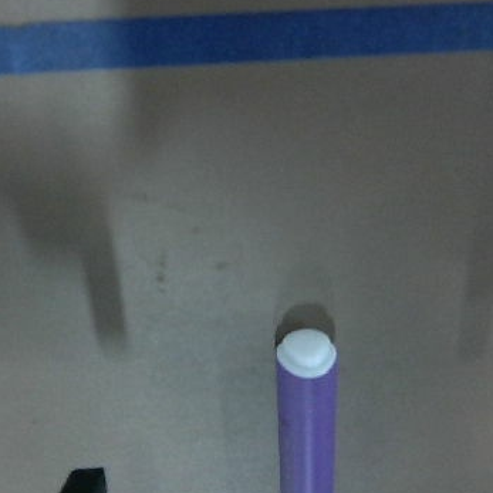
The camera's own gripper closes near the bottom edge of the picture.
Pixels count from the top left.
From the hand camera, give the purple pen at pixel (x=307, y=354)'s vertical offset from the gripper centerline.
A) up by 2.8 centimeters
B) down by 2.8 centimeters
A)

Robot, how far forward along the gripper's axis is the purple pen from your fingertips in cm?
0.9 centimeters.

